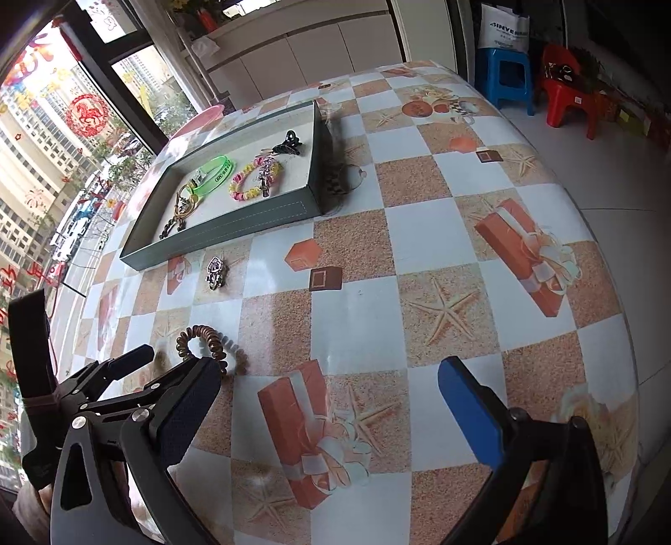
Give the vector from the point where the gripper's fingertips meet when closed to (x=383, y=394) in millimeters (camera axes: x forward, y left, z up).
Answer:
(18, -33, -30)

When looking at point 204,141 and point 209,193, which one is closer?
point 209,193

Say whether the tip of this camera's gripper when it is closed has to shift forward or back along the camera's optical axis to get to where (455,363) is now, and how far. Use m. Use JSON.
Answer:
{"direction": "back", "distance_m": 0.031}

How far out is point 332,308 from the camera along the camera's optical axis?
0.185m

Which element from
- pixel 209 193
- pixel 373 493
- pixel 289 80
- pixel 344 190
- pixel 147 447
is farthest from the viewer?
pixel 289 80

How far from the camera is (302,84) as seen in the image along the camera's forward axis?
1184 mm

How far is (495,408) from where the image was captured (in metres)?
0.066

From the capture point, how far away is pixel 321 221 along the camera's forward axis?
0.227m

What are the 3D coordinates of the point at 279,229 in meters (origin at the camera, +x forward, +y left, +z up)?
(0.239, 0.047, 0.054)

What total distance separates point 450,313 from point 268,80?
5.365ft

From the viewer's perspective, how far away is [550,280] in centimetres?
13.5

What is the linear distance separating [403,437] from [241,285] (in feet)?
0.587

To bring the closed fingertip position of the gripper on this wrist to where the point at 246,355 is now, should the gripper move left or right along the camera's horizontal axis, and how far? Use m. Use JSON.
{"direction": "left", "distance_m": 0.065}

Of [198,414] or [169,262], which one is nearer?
[198,414]

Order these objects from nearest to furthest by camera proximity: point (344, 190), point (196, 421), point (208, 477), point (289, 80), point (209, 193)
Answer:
1. point (196, 421)
2. point (208, 477)
3. point (344, 190)
4. point (209, 193)
5. point (289, 80)

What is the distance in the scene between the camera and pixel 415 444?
126mm

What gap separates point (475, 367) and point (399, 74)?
1.616ft

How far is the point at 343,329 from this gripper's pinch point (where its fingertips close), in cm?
4.8

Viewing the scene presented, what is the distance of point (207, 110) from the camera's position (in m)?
1.005

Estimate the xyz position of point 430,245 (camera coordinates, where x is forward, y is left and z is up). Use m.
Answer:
(0.183, -0.077, 0.031)

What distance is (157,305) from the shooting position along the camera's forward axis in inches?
9.92

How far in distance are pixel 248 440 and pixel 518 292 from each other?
8.57 inches

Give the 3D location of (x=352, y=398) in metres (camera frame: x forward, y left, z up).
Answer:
(0.152, -0.015, -0.071)

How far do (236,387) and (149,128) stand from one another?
142.3cm

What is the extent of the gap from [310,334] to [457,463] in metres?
0.133

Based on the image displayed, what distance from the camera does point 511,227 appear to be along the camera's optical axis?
0.164 metres
